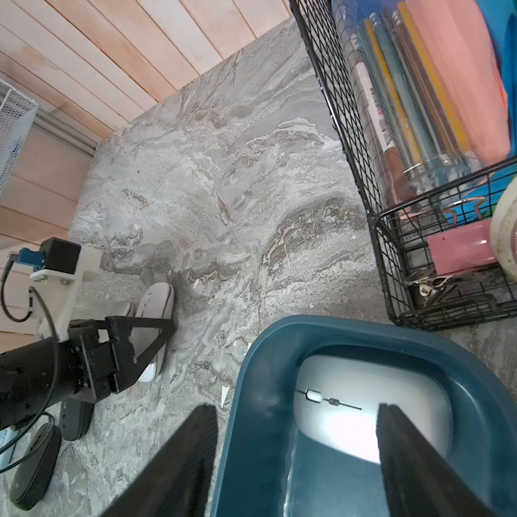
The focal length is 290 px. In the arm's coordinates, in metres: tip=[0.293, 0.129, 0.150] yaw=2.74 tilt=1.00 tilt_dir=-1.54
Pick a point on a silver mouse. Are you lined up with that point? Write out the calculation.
Silver mouse: at (417, 403)
Where the gripper would land, going straight down: (406, 404)
Gap right in the picture: about 0.013 m
Gap up in the picture: about 0.001 m
Picture right, in the arm's axes = (cos(yaw), sin(yaw)) = (cos(2.74), sin(2.74)) = (-0.920, 0.391)
Picture up, in the arm's axes = (-sin(yaw), cos(yaw)) = (-0.391, -0.920)
Move = gap right * picture right + gap up * picture up = 0.013 * (-0.920, 0.391) + 0.001 * (-0.391, -0.920) = (-0.012, 0.004) m
Target = tip + move = (0.293, 0.129) + (-0.012, 0.004) = (0.281, 0.133) m
Length of the move = sqrt((-0.012)^2 + 0.004^2) = 0.013 m
Lined up (within 0.02 m)? 0.013 < 0.02, so yes
